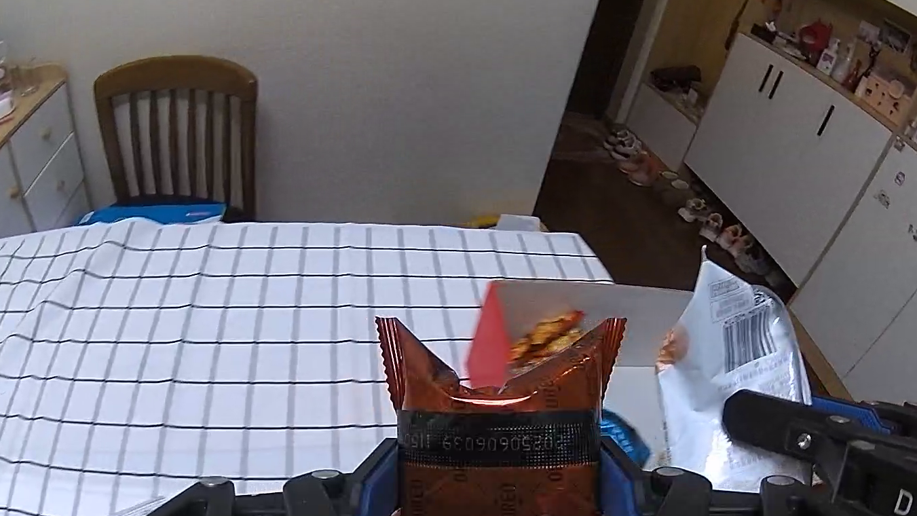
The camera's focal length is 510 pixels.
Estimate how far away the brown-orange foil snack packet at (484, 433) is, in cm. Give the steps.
Real size ≈ 4.9 cm
Endpoints: (398, 433), (599, 433)
Size in pixels = 599 - 398 = 201 px
Distance = focal length × real size / size in pixels = 510 × 4.9 / 201 = 12.4 cm
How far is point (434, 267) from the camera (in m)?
0.518
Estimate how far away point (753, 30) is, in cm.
175.5
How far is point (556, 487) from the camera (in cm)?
11.5
